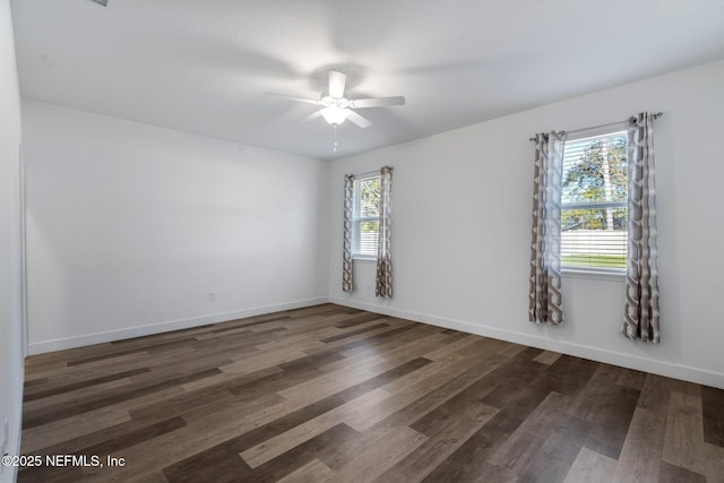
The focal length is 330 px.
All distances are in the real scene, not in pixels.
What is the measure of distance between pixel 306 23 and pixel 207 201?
3189mm

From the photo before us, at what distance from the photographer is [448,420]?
7.26 feet

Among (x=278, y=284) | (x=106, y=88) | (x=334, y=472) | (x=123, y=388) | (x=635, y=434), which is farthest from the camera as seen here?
(x=278, y=284)

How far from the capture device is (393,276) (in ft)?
16.8

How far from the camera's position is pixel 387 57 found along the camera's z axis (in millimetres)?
2568

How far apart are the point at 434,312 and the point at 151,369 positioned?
3348mm

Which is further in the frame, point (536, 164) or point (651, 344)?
point (536, 164)

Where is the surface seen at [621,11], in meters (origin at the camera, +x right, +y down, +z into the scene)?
(1.62, -1.44, 2.08)

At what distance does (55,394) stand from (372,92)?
363cm

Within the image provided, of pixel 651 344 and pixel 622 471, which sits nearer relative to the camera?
pixel 622 471

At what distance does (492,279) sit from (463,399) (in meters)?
1.89

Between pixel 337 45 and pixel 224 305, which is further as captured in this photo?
pixel 224 305

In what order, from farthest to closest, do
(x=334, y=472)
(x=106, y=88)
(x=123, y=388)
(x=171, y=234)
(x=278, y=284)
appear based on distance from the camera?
1. (x=278, y=284)
2. (x=171, y=234)
3. (x=106, y=88)
4. (x=123, y=388)
5. (x=334, y=472)

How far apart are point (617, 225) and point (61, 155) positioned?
18.9 feet

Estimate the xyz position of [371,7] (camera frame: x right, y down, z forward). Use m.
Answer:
(0.06, -1.44, 2.05)

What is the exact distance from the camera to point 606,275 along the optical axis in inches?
126

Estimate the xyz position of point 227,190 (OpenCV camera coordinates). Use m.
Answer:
(-1.96, -0.74, 4.86)

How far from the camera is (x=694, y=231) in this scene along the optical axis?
9.14 feet

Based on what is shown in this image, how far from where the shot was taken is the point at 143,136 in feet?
13.5

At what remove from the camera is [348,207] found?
580cm

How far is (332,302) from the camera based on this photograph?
6172mm

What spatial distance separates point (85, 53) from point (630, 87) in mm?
4636

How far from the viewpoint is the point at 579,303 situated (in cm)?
338
